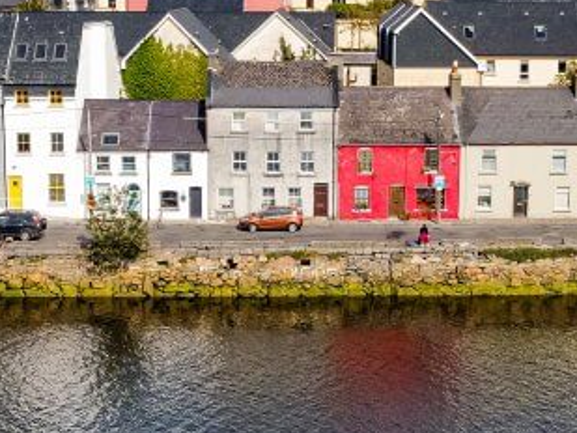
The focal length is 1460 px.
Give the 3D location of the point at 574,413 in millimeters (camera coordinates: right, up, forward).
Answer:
(9075, -6261, 46347)

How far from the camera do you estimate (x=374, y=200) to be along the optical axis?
67722 mm

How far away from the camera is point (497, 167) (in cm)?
6721

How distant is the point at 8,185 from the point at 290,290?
16488mm

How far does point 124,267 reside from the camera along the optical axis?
60380 mm

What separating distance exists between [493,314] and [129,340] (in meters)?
14.7

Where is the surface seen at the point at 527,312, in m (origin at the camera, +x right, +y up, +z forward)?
(9.63, -3.88, 58.77)

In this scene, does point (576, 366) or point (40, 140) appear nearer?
point (576, 366)

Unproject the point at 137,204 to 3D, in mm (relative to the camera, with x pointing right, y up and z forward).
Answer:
(-7041, 563, 67768)

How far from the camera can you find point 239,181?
6774 cm

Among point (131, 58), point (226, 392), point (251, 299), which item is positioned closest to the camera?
point (226, 392)

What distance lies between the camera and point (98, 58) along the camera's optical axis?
71.6m

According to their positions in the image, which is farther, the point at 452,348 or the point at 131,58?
the point at 131,58

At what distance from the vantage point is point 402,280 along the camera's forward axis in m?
60.8

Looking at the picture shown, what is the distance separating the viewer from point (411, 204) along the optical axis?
67546mm

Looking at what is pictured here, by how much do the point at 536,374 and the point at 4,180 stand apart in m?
29.8

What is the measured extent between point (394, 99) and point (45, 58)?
16816 mm

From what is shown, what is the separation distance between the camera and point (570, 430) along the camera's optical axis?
44.9m

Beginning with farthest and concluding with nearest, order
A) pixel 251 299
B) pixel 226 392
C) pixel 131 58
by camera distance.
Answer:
pixel 131 58
pixel 251 299
pixel 226 392

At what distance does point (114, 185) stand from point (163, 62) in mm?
12318

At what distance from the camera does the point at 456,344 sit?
54.4 meters

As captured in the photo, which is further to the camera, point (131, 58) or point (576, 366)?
point (131, 58)

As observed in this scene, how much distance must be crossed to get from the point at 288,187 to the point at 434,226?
7.10 m
